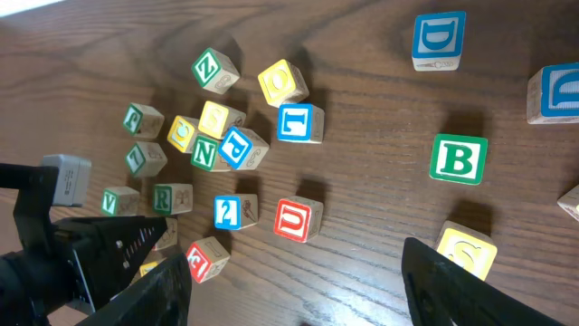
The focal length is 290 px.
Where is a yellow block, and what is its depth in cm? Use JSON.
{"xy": [463, 248], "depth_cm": 18.5}
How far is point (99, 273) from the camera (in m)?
0.24
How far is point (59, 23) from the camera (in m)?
0.47
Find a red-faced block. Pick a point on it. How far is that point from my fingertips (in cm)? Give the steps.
Where the fingertips would meet: pixel (285, 269), depth ≈ 9.5 cm
Red-faced block: pixel (208, 254), depth ≈ 28.5 cm
Forward = object depth − fingertip depth = 28.5 − 9.5 = 19.0 cm
Right of the fingertips ≈ -7.5 cm
Down from the fingertips ≈ 5.6 cm
Straight-line distance = √(forward² + right² + down²) = √(19.0² + (-7.5)² + 5.6²) = 21.2 cm
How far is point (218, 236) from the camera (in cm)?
31.3
